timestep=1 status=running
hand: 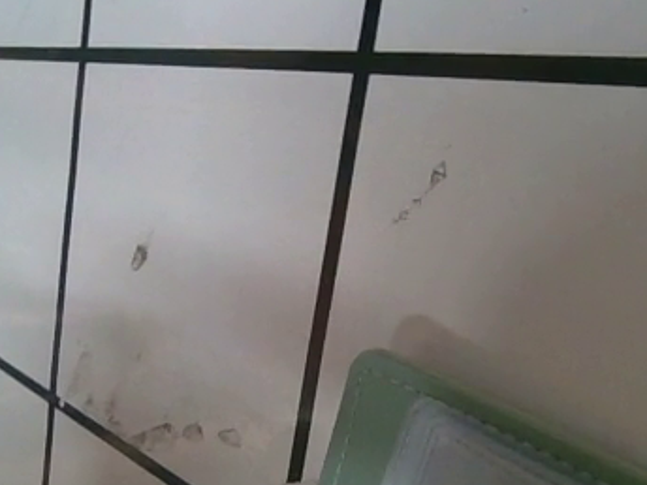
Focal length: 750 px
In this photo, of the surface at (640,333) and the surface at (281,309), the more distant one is the surface at (281,309).
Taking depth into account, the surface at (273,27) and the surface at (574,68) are 6.6 centimeters apart.
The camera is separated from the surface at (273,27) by 15.6 centimeters.
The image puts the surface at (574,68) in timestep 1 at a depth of 11.4 centimeters.
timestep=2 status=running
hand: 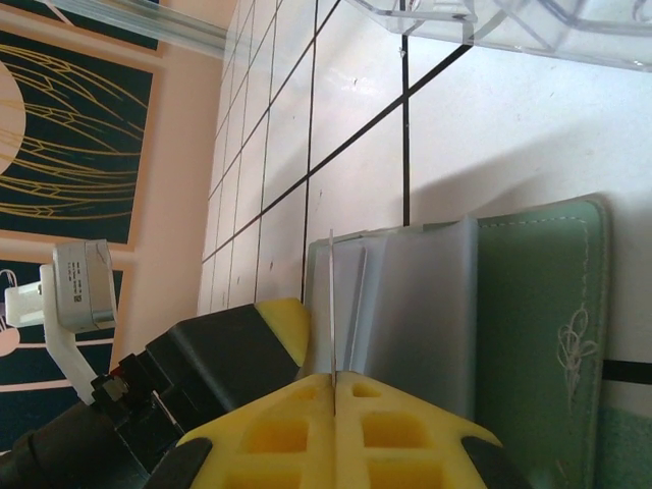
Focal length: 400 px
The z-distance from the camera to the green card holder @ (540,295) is 9.4 centimeters.
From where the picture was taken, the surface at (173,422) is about 16.5 centimeters away.
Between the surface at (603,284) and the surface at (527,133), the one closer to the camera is the surface at (603,284).
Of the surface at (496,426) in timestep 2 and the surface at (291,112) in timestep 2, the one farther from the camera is the surface at (291,112) in timestep 2.
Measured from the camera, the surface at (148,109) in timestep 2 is 68.1 centimeters away.
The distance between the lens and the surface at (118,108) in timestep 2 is 66.2 centimeters.
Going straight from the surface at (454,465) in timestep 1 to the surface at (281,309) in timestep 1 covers 4.9 centimeters.
